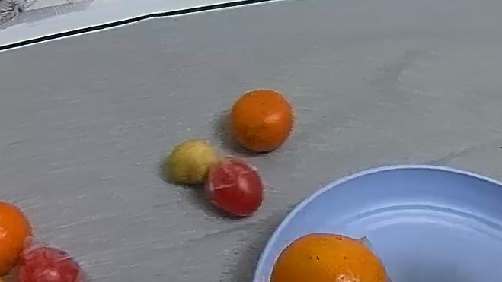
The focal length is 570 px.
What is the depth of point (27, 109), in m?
0.33
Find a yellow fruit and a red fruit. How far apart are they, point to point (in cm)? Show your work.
Yellow fruit: pixel (188, 165), depth ≈ 31.3 cm
Red fruit: pixel (235, 185), depth ≈ 30.2 cm
Offset in the image plane ≈ 3.1 cm
Depth offset = 31.3 - 30.2 = 1.1 cm
Distance = √(offset in the image plane² + depth offset²) = √(3.1² + 1.1²) = 3.3 cm
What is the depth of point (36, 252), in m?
0.24
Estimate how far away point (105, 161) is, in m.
0.32
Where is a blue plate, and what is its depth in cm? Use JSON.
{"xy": [476, 251], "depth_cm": 31.3}
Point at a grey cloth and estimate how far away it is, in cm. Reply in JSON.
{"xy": [497, 75], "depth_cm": 45.0}
